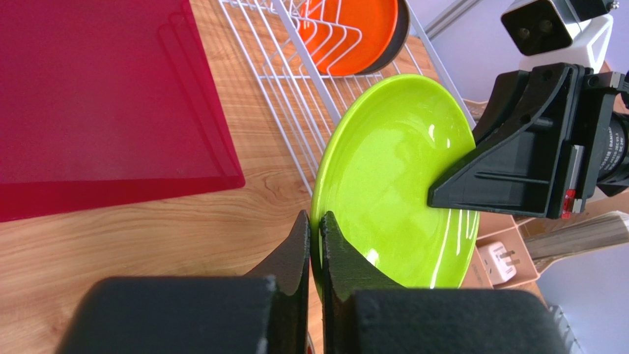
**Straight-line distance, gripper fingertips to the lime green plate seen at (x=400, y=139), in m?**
It's 0.079 m.

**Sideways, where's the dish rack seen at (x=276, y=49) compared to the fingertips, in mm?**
Around 63 mm left.

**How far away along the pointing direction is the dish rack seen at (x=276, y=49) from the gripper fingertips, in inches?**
I'd say 13.7 in.

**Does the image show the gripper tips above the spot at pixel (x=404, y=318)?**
Yes.

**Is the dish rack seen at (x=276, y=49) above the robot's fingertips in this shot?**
Yes.

